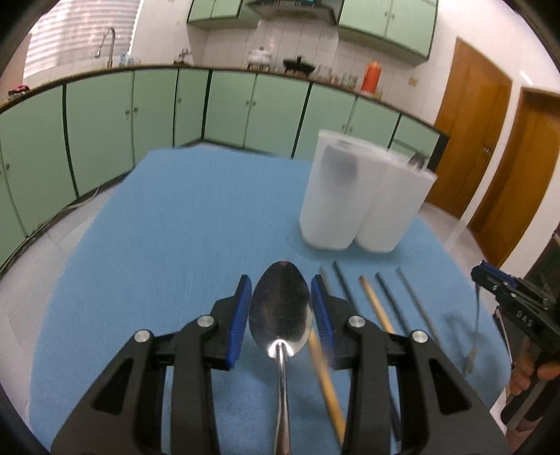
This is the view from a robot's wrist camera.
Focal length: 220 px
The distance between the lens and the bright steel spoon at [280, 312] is 10.7 cm.
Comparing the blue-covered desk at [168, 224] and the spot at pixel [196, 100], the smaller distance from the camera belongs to the blue-covered desk at [168, 224].
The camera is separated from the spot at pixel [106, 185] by 105.6 cm.
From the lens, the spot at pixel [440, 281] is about 25.6 cm away.
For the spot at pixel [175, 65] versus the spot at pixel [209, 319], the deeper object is the spot at pixel [175, 65].
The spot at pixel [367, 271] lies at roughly 24.4 cm from the camera.
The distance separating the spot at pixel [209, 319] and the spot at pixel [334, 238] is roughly 19.5 cm.
